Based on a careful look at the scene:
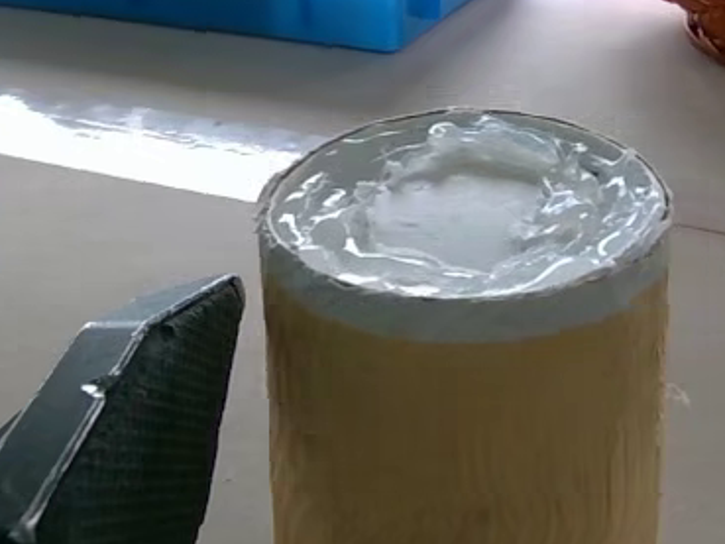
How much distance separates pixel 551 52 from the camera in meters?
0.37

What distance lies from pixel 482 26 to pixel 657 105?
0.14m

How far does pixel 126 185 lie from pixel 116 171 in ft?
0.04

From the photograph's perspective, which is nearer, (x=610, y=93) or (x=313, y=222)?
(x=313, y=222)

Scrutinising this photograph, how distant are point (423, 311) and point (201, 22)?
38.8 cm

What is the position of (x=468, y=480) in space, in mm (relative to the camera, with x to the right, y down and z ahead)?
(12, 24, 89)

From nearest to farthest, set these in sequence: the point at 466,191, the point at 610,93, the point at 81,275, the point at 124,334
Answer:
1. the point at 124,334
2. the point at 466,191
3. the point at 81,275
4. the point at 610,93

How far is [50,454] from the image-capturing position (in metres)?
0.07

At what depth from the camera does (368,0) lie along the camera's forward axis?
0.37m

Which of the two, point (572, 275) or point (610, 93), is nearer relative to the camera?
point (572, 275)

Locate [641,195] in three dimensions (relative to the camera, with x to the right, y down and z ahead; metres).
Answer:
(0.036, -0.010, 0.097)

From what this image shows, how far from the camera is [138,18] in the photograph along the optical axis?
1.486ft

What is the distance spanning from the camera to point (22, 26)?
46.0cm

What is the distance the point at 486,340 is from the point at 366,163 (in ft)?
0.10

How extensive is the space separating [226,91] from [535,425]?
11.57 inches

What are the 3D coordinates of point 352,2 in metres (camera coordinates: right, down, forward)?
(-0.005, -0.132, 0.376)

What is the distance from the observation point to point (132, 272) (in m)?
0.23

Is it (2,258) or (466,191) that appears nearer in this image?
(466,191)

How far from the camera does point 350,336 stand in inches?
3.48

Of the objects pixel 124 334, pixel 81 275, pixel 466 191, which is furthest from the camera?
pixel 81 275

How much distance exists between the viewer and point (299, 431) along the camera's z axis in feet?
0.33

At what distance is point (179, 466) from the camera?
0.267 feet
